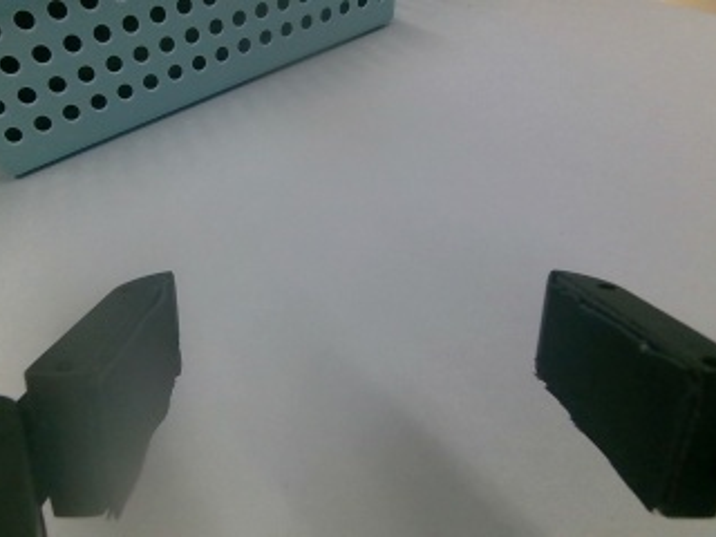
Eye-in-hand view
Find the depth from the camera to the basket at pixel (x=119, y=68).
9.6 in
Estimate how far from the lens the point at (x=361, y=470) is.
5.6 in
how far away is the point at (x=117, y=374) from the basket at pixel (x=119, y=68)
9.2 in
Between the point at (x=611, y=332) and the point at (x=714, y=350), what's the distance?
0.5 in
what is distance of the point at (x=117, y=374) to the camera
2.6 in
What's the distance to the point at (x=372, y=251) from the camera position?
7.9 in
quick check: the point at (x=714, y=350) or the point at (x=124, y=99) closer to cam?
the point at (x=714, y=350)
